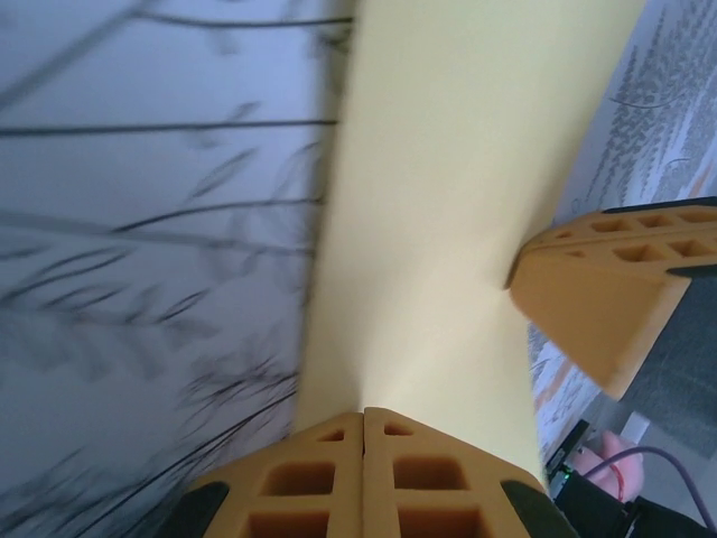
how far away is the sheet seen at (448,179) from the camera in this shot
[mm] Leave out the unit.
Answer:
82
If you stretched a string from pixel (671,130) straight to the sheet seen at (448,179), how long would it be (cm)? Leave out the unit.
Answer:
19.9
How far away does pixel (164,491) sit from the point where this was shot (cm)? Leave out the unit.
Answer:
6.1
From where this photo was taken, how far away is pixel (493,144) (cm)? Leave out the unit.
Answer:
8.9
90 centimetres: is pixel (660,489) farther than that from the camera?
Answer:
Nope
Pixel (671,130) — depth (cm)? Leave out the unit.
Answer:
21.5
